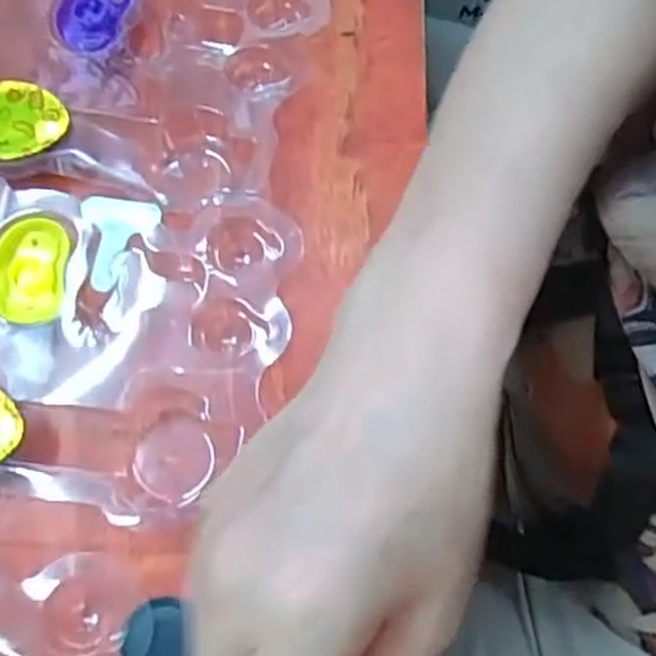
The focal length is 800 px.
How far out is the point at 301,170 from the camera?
0.367 m

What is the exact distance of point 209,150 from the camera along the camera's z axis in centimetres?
36.3

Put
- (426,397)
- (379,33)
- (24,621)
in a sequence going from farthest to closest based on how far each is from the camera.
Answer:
(379,33) > (24,621) > (426,397)

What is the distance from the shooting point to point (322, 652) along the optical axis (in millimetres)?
200

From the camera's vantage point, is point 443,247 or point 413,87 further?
point 413,87

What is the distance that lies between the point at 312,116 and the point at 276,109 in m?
0.018

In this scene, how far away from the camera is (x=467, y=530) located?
0.224 meters

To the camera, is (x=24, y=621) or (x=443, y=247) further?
(x=24, y=621)

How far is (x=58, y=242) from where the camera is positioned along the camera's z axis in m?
0.345

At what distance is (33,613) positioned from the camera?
0.312m

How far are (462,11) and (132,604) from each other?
566 mm

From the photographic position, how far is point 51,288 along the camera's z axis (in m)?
0.346

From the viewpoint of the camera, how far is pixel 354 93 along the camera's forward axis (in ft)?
1.231

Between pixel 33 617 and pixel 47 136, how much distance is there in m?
0.200

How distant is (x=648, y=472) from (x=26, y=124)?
1.008ft

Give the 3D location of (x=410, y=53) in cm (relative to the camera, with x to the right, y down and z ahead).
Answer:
(4.1, -13.7, 38.9)

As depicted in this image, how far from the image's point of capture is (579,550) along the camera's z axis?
361mm

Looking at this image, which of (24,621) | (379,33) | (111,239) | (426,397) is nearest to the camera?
(426,397)

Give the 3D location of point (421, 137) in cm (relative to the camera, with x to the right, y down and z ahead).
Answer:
(4.4, -9.1, 37.3)

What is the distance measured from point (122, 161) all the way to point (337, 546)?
225mm

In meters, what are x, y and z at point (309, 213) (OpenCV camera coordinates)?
(-0.008, -0.052, 0.359)

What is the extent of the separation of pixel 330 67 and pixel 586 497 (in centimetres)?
23.5

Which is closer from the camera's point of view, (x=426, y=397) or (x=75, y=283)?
(x=426, y=397)
